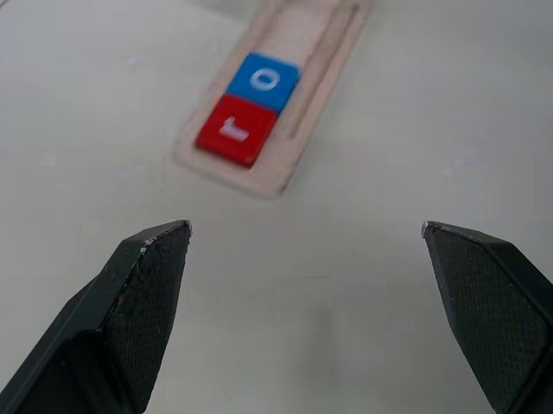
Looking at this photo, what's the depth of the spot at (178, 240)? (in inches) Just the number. 3.6
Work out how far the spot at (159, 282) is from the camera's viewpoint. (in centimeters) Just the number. 7.7
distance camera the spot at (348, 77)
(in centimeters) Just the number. 18.7
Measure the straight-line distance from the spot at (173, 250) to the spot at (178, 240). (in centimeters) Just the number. 0.5
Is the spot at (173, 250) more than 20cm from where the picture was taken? no
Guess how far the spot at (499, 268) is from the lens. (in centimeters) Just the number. 6.8
